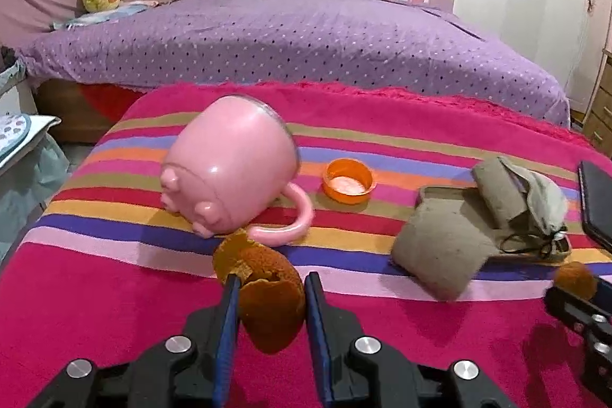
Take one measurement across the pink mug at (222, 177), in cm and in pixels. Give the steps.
Real size ≈ 9.1 cm
Edges: (161, 194), (299, 158)
Size in pixels = √((299 − 161)² + (194 − 158)²) = 143 px
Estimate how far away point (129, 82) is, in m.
0.97
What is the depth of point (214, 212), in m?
0.18
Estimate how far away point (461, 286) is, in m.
0.16
